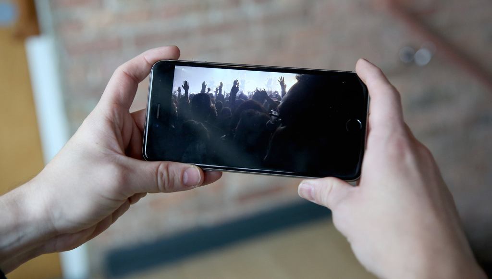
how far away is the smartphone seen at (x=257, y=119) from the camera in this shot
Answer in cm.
around 34.1 cm
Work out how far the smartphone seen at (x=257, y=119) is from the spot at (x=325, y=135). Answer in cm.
around 4.4 cm
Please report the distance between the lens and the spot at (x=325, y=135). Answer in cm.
around 33.8 cm
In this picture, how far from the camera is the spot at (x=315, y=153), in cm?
around 33.6 cm
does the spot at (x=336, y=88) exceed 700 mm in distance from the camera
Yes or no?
no
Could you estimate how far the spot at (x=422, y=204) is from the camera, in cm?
around 27.8 cm
